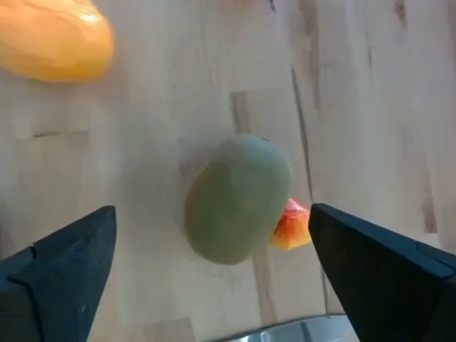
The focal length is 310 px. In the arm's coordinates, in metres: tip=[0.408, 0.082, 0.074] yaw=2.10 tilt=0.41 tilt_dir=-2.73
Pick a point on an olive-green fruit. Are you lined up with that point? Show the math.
Olive-green fruit: pixel (237, 198)
Going straight down, the gripper lands at: (208, 211)
Error right in the picture ~ 0.013 m
Error up in the picture ~ 0.007 m
Picture right, in the arm's axes = (cos(yaw), sin(yaw)) = (cos(2.10), sin(2.10)) = (-0.505, 0.863)
Picture up, in the arm's axes = (-sin(yaw), cos(yaw)) = (-0.863, -0.505)
Move = error right * picture right + error up * picture up = 0.013 * (-0.505, 0.863) + 0.007 * (-0.863, -0.505) = (-0.013, 0.008) m
Goal = tip + move = (0.408, 0.082) + (-0.013, 0.008) = (0.395, 0.090) m
Distance to move = sqrt((-0.013)**2 + 0.008**2) = 0.015 m
Lined up (within 0.02 m)? 0.015 < 0.02, so yes
